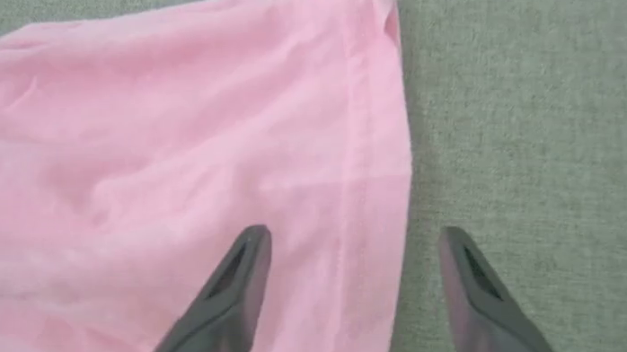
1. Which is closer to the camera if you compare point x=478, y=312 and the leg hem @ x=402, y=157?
Point x=478, y=312 is closer to the camera.
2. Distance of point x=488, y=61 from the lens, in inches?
6.3 inches from the camera.
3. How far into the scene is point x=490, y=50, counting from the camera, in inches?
It's roughly 6.3 inches from the lens.
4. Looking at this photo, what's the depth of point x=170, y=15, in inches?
Close to 6.9 inches.
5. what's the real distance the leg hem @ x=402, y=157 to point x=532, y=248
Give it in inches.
~2.0 inches
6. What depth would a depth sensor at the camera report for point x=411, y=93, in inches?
6.3 inches or so.
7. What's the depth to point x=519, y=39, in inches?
It's 6.3 inches away.
